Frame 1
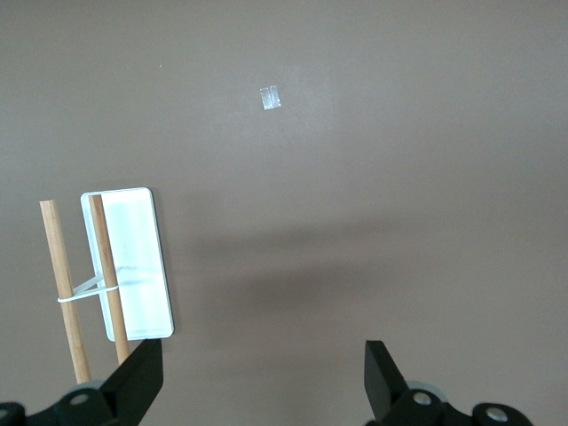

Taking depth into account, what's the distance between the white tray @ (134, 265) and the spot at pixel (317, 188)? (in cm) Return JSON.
{"result_cm": 30.6}
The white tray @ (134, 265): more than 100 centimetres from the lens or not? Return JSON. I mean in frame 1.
{"result": false}
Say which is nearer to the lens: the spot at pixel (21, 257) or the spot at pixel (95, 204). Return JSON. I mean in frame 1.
{"result": "spot at pixel (95, 204)"}
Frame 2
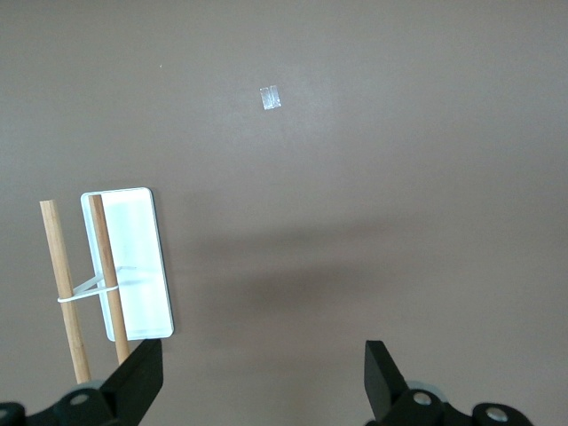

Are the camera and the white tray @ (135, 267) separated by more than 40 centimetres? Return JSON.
{"result": true}
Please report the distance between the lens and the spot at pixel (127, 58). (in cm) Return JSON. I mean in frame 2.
{"result_cm": 48.4}
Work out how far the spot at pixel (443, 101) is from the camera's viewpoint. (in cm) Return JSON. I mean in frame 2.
{"result_cm": 48.9}
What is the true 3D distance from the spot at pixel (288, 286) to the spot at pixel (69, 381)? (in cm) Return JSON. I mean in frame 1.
{"result_cm": 40.6}
